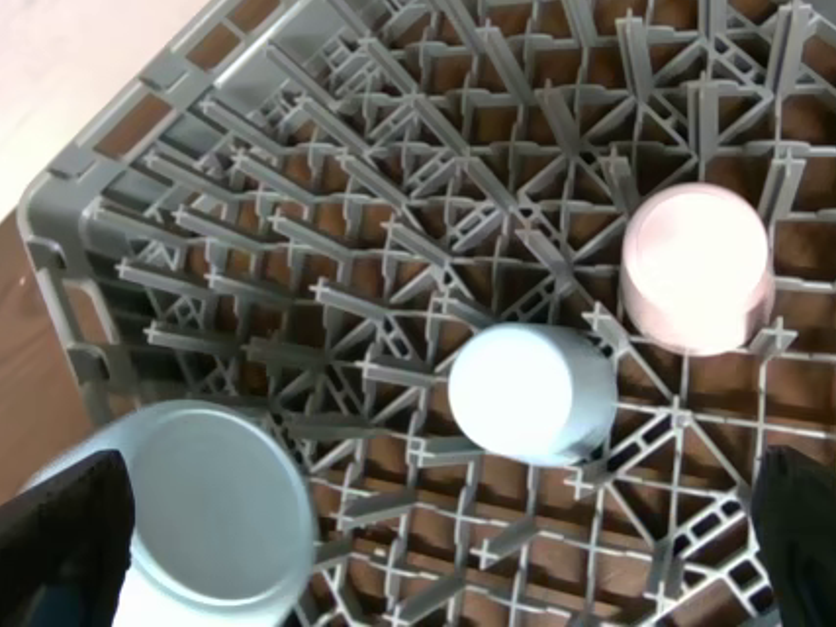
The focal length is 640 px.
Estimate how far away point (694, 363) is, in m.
0.34
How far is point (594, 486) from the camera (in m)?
0.34
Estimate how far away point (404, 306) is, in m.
0.41
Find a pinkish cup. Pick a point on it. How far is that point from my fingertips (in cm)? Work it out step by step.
Where the fingertips would meet: at (447, 504), depth ≈ 9.5 cm
Pinkish cup: at (696, 267), depth ≈ 26.1 cm
Forward = object depth − fingertip depth = 26.1 − 9.5 = 16.6 cm
Right of the fingertips ≈ 10.2 cm
Down from the fingertips ≈ -3.6 cm
Distance = √(forward² + right² + down²) = √(16.6² + 10.2² + (-3.6)²) = 19.8 cm
